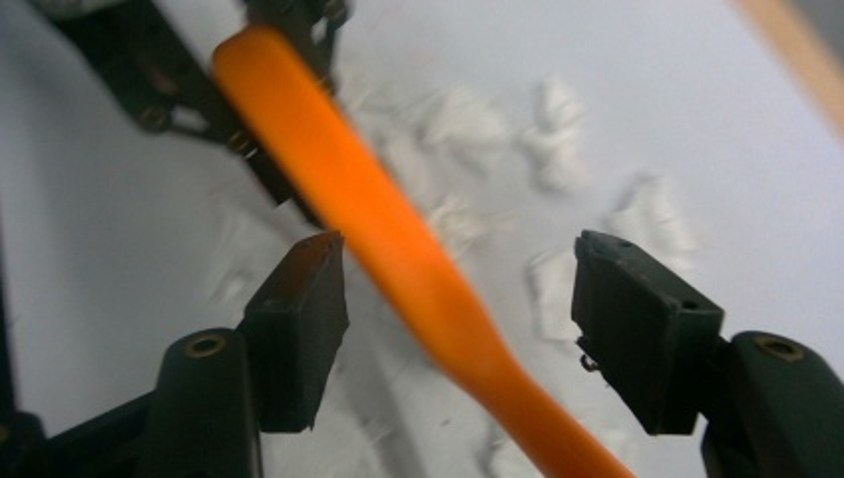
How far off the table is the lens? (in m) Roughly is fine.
0.20 metres
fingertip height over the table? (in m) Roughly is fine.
0.10 metres
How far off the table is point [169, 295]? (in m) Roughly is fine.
0.00 metres
